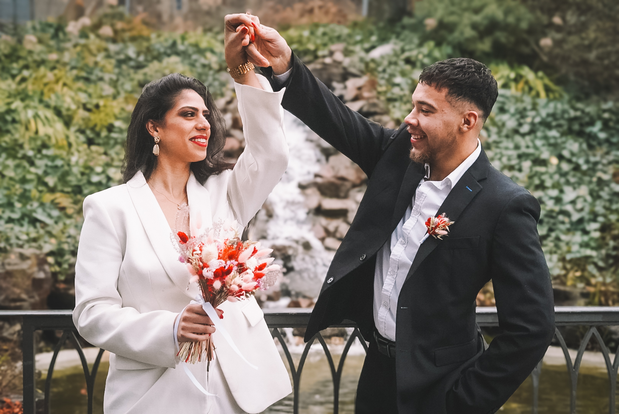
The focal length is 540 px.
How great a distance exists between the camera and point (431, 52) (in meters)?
8.36

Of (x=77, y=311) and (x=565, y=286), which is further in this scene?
(x=565, y=286)

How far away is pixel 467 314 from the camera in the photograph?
204 centimetres

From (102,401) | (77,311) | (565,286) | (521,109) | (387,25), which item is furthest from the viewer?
(387,25)

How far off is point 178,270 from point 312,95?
2.87ft

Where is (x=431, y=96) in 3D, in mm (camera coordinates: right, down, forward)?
(463, -421, 2066)

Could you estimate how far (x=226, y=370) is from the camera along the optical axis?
2.06 m

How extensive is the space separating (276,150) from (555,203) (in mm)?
5975

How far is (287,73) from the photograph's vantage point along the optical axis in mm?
2180

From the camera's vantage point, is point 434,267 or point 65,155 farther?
point 65,155

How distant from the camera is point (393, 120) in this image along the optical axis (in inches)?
301

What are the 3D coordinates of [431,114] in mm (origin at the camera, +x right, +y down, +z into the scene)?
(466, -352, 2074)

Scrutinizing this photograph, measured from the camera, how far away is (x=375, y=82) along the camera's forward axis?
316 inches

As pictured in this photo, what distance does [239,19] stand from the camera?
200 cm

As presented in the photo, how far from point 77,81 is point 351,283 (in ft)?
22.4

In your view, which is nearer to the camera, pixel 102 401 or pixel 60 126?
pixel 102 401

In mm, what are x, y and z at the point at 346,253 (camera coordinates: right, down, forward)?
(148, 187, 2178)

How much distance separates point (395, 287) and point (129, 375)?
1.05 metres

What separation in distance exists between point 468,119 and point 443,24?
23.6 ft

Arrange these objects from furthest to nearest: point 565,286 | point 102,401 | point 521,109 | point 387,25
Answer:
1. point 387,25
2. point 521,109
3. point 565,286
4. point 102,401

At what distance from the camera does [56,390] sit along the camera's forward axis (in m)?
5.14

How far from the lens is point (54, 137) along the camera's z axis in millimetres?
7074

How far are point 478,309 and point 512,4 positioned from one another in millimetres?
7335
